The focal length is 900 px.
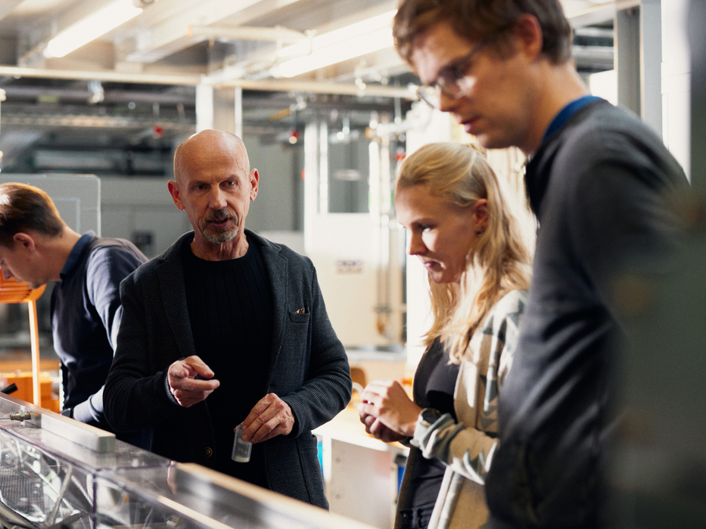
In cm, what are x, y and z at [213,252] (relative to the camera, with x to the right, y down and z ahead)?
(-31, -3, 204)

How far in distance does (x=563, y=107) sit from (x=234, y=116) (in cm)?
628

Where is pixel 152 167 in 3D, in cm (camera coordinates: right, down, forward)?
(-285, -138, 1292)

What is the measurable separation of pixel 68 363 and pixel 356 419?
1865 mm

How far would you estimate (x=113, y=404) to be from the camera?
75.4 inches

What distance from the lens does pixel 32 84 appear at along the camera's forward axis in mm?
8223

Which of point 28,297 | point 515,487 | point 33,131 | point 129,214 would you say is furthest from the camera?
point 129,214

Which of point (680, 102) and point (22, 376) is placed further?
point (22, 376)

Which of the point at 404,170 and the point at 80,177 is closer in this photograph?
the point at 404,170

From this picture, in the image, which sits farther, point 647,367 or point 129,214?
point 129,214

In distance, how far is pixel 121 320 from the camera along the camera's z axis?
2.04 meters

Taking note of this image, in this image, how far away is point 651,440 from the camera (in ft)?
1.94

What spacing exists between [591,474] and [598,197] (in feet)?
0.74

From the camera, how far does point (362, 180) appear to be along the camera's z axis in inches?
434

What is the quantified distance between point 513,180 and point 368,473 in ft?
5.10

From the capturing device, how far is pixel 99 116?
8462mm

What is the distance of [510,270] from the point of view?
1315 millimetres

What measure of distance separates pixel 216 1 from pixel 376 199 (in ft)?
9.76

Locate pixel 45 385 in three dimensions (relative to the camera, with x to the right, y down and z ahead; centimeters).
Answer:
(-150, 59, 444)

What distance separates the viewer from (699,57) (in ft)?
1.84

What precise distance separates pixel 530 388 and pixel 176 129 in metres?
8.68

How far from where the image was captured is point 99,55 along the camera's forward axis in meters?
6.85

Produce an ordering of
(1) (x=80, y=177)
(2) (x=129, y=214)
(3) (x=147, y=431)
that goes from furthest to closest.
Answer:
(2) (x=129, y=214) → (1) (x=80, y=177) → (3) (x=147, y=431)
